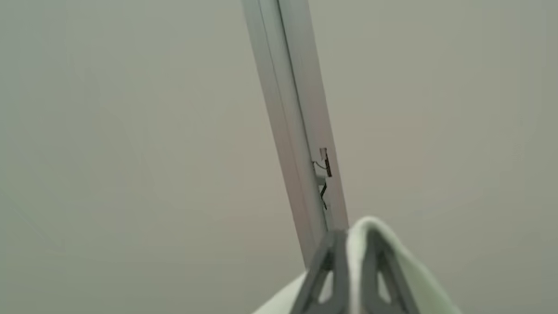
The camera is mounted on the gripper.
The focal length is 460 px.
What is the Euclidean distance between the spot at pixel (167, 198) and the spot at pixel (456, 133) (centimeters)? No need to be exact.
Approx. 35 centimeters
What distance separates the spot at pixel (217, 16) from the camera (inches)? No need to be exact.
Approx. 20 inches
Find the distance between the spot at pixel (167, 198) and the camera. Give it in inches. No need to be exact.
Approx. 23 inches
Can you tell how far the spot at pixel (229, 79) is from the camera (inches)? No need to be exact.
Approx. 21 inches
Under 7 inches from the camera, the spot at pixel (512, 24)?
No
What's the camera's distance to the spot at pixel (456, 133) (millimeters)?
Approx. 461 millimeters
